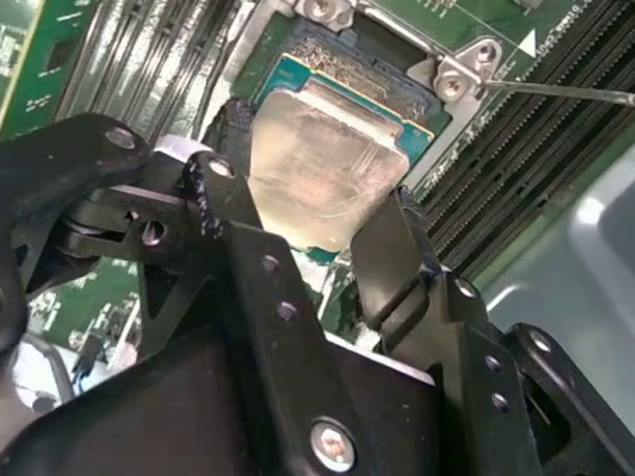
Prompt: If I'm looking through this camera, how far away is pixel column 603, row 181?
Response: 19.5 cm.

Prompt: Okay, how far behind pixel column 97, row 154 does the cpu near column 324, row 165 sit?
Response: 5.1 cm.

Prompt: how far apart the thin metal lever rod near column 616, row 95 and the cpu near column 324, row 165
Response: 6.8 cm.

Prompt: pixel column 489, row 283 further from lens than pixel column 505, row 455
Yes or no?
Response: Yes.

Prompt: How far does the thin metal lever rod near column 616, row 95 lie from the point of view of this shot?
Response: 12.6 cm.

